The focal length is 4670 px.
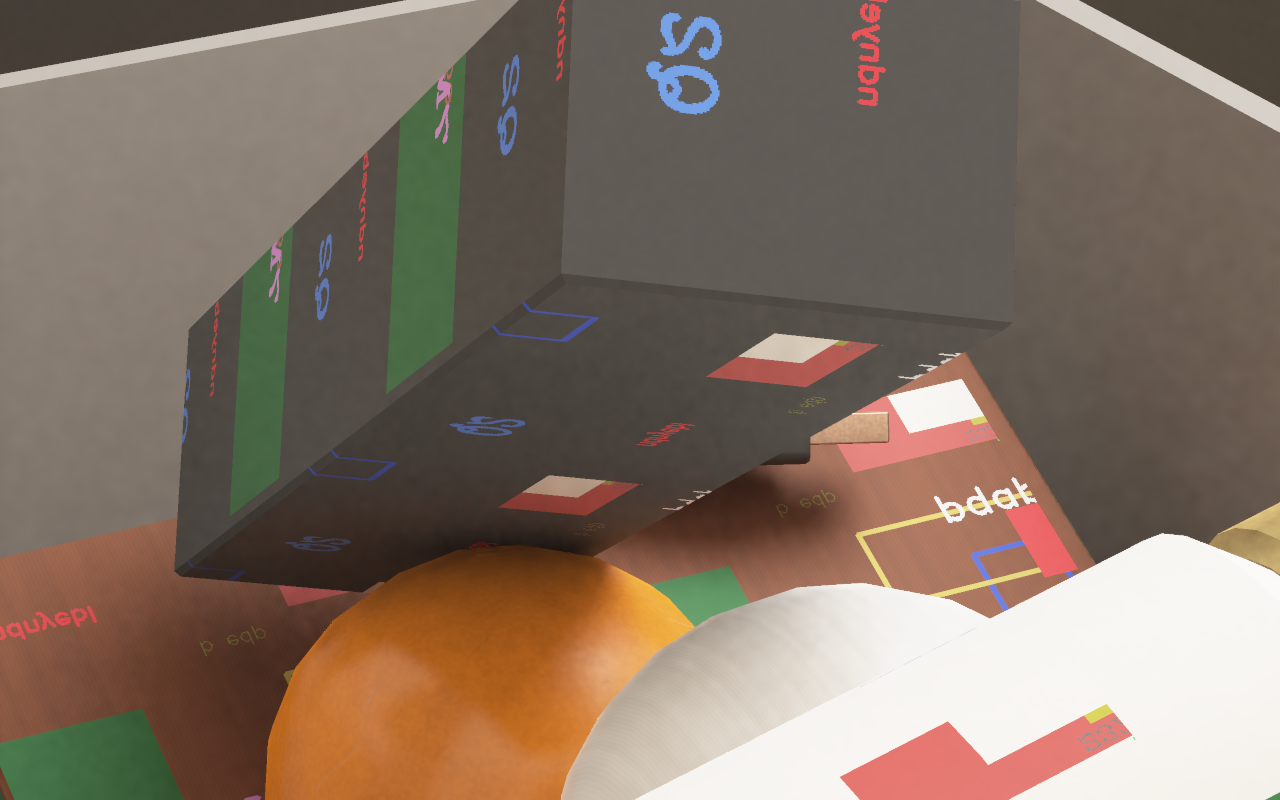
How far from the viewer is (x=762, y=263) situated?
1.528 ft

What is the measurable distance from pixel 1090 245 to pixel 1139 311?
0.016 m

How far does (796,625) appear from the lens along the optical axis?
0.500 meters

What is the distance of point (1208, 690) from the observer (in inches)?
16.79

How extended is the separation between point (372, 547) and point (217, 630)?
5.1cm

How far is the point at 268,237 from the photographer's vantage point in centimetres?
73.4

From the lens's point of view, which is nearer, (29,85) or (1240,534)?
(1240,534)

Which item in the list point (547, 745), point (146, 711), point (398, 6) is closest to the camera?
point (547, 745)

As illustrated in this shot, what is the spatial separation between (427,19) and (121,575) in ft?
0.396

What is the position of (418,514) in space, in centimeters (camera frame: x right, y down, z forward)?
(-2.8, 1.4, 58.5)

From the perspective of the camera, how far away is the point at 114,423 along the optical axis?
0.733 m

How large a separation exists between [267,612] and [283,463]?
0.275ft

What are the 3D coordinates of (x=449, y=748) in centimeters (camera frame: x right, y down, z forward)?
(-2.3, 4.2, 56.9)

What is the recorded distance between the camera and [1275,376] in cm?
68.7

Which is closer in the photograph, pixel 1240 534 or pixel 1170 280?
pixel 1240 534

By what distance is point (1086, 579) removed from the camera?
0.448 meters

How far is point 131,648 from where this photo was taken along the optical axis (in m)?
0.648
